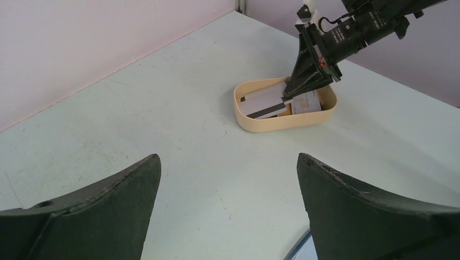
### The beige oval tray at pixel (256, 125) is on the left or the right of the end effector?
right

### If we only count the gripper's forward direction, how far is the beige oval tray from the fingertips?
roughly 18.6 cm

